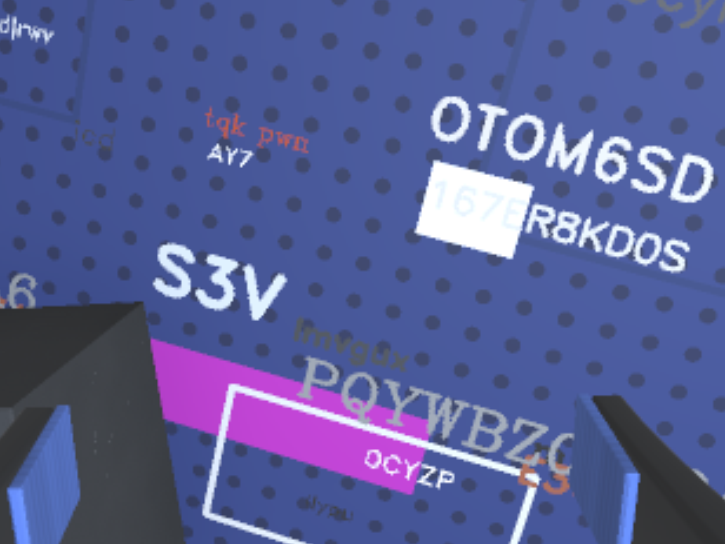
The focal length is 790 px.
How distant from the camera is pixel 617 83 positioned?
0.827 ft

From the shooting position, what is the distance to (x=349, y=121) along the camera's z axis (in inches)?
10.56

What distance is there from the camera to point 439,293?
282 mm

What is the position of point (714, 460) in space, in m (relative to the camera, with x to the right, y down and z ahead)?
(0.122, 0.065, 0.285)

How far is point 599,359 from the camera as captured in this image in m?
0.28

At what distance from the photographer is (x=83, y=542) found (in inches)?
9.89

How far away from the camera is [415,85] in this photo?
0.858 ft

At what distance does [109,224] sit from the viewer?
0.29 metres

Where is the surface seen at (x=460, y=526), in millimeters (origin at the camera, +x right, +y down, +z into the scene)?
(37, 96, 308)

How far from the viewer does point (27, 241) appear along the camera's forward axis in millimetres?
300

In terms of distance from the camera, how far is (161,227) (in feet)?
0.95
